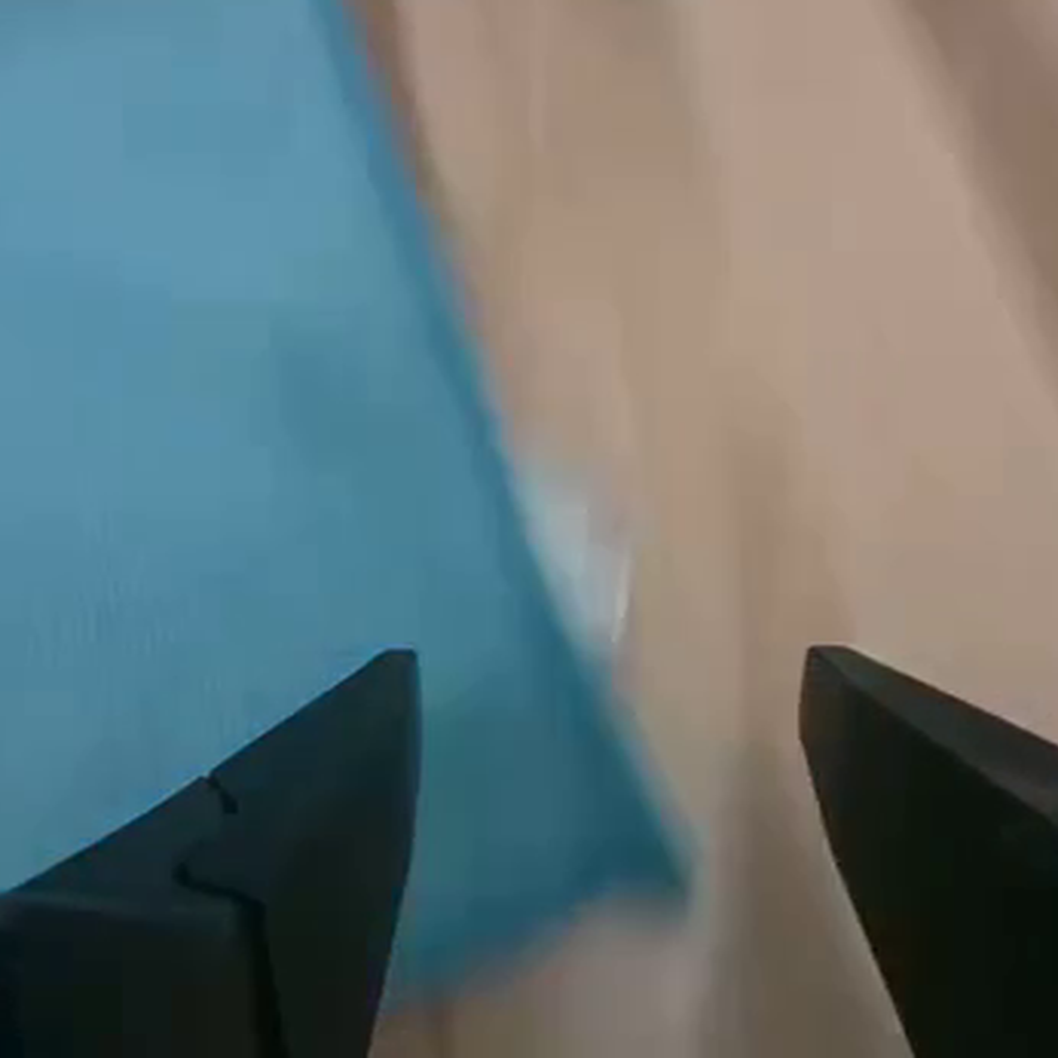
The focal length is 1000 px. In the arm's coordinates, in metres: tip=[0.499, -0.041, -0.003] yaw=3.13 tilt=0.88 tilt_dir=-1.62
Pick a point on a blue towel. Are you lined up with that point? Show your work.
Blue towel: at (19, 472)
Going straight down, the gripper lands at: (605, 705)
Offset right in the image ≈ -0.075 m
Offset up in the image ≈ 0.029 m
Image right, in the arm's axes = (cos(yaw), sin(yaw)) = (cos(3.13), sin(3.13)) = (-1.000, 0.012)
Image up, in the arm's axes = (-sin(yaw), cos(yaw)) = (-0.012, -1.000)
Move = offset right * image right + offset up * image up = -0.075 * (-1.000, 0.012) + 0.029 * (-0.012, -1.000) = (0.075, -0.030) m
Goal = tip + move = (0.499, -0.041) + (0.075, -0.030) = (0.574, -0.071) m
Length of the move = sqrt(0.075^2 + (-0.030)^2) = 0.081 m
Lined up (within 0.02 m)? 0.081 >= 0.02, so no
